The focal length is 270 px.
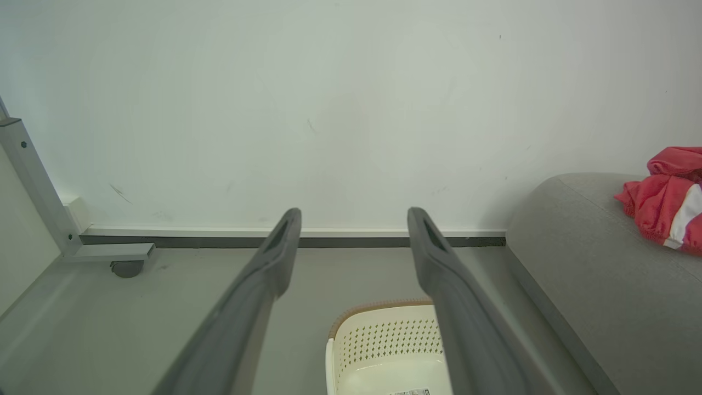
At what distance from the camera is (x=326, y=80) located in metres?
0.54

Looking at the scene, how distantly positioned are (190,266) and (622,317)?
0.87 metres

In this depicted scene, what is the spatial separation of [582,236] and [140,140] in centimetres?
90.4

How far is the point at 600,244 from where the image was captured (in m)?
0.48

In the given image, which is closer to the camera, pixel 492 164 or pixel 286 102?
pixel 286 102

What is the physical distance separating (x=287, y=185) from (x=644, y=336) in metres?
0.71

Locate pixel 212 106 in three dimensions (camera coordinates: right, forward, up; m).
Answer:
(-0.274, 0.533, 0.170)

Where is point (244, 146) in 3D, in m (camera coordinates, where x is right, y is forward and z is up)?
(-0.228, 0.585, 0.096)

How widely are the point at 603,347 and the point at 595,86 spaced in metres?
0.59

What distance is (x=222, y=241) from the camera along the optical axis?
691mm

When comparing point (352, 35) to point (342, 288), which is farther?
point (342, 288)

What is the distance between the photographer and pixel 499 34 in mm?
547

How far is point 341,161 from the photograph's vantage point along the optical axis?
0.64m

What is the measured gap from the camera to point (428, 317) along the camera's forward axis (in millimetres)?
499

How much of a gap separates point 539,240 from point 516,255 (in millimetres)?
85

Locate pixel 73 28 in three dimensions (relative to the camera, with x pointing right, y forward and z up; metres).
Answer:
(-0.473, 0.427, 0.280)

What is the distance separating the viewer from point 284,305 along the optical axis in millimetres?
622

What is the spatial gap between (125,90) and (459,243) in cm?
90.5

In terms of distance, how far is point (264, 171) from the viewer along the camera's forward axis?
0.62m

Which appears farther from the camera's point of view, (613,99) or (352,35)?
(613,99)

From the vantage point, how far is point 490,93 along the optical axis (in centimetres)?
60.9
